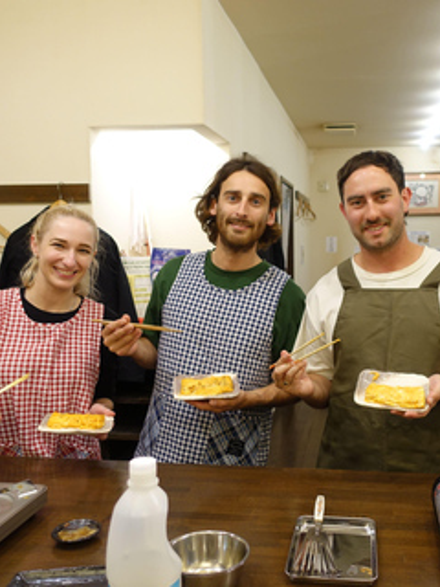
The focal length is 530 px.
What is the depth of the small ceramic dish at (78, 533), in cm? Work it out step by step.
Edges: (51, 536), (100, 526)
Actual size: about 11.3 cm
Apparent size = sqrt((100 - 51)^2 + (536 - 526)^2) = 50 px
Distance from the camera = focal length * actual size / apparent size = 530 * 11.3 / 50 = 119.8 cm
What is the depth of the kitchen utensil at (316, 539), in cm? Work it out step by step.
Edges: (316, 496), (329, 575)
Actual size: about 17.3 cm
Apparent size = sqrt((329 - 316)^2 + (575 - 496)^2) = 80 px
Distance from the camera = focal length * actual size / apparent size = 530 * 17.3 / 80 = 114.6 cm
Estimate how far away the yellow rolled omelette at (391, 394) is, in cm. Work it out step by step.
Edges: (365, 394), (425, 398)
Actual size: about 18.8 cm
Apparent size = sqrt((425 - 365)^2 + (398 - 394)^2) = 60 px
Distance from the camera = focal length * actual size / apparent size = 530 * 18.8 / 60 = 166.1 cm
